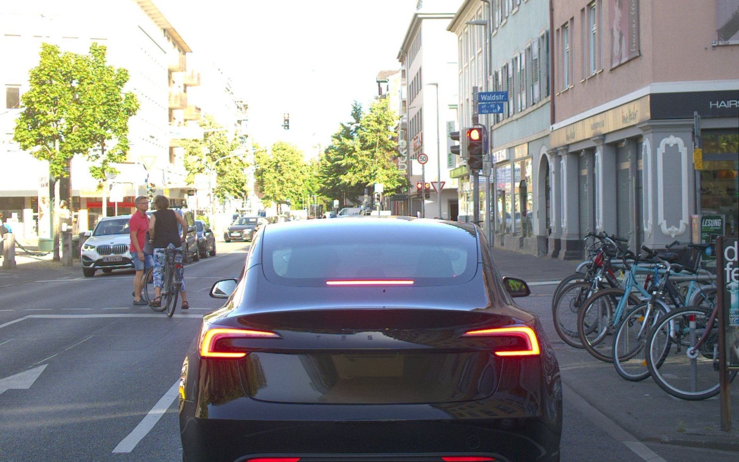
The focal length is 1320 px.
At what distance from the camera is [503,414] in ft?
19.3

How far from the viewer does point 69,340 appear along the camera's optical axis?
1553 cm

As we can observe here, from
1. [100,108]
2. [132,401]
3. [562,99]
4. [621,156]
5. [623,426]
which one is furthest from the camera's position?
[100,108]

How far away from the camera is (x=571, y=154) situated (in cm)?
3886

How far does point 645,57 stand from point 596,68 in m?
6.21

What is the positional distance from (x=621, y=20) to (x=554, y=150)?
35.4ft

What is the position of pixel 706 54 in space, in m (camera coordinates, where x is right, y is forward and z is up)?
(6.94, 26.98, 3.48)

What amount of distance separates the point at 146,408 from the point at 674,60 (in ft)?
63.7

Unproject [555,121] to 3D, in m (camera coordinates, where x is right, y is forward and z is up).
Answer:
(5.95, 41.60, 3.30)

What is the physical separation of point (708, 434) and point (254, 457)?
13.2ft

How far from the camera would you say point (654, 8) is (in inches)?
1108

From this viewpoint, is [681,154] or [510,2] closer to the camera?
[681,154]

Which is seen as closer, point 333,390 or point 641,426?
point 333,390

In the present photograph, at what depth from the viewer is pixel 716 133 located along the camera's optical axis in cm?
2718

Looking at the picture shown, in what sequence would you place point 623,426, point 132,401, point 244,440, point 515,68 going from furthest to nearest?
point 515,68
point 132,401
point 623,426
point 244,440

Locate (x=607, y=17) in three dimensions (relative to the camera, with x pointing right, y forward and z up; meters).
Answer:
(6.20, 34.05, 5.36)

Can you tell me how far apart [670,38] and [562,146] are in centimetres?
1332

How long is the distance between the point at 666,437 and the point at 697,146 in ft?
63.0

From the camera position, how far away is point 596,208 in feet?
122

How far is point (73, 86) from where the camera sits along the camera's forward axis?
43.5 m

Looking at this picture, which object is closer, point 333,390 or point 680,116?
point 333,390

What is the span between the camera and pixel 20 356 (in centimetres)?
1403

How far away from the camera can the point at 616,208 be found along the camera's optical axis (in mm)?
32301
